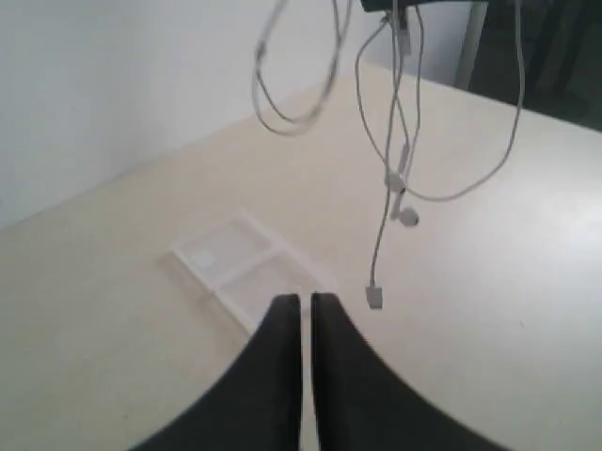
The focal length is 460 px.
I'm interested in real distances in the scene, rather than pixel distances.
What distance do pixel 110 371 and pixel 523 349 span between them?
16.12 inches

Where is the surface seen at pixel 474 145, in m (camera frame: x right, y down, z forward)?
(0.293, -0.100, 0.777)

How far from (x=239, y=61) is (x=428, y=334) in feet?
1.80

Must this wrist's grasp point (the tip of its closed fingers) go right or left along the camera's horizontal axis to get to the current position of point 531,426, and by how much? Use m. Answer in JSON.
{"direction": "right", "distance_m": 0.202}

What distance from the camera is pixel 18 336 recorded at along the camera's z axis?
0.49m

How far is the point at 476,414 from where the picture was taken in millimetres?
418

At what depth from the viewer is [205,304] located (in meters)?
0.52

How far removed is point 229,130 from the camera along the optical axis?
2.712ft

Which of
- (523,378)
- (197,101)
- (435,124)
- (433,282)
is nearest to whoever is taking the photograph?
(523,378)

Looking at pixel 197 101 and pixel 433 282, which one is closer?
pixel 433 282

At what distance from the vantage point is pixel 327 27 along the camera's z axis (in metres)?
0.93

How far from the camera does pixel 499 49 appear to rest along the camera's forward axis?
293.9 centimetres

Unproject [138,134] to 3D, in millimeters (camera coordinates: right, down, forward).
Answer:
(-245, -107, 710)

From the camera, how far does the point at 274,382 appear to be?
3.00 inches

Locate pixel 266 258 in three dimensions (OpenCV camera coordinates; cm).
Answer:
(-4.0, 6.7, 57.4)

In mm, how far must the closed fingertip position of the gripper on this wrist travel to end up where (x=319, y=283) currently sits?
426

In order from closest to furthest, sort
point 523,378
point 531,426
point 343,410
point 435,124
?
point 343,410 < point 531,426 < point 523,378 < point 435,124

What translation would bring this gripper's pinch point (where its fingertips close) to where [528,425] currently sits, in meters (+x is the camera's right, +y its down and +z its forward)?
(0.199, 0.162, 0.290)

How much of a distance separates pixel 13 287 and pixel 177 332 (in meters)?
0.21

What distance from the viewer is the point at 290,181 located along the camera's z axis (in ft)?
2.30

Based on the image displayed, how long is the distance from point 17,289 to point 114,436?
0.772 ft

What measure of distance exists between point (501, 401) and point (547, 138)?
1.712 feet

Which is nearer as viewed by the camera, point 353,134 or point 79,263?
point 79,263

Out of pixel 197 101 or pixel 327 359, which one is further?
pixel 197 101

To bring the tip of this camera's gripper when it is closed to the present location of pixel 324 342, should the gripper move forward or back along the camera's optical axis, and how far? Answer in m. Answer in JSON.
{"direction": "back", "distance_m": 0.029}

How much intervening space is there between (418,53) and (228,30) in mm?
676

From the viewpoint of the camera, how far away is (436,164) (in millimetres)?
733
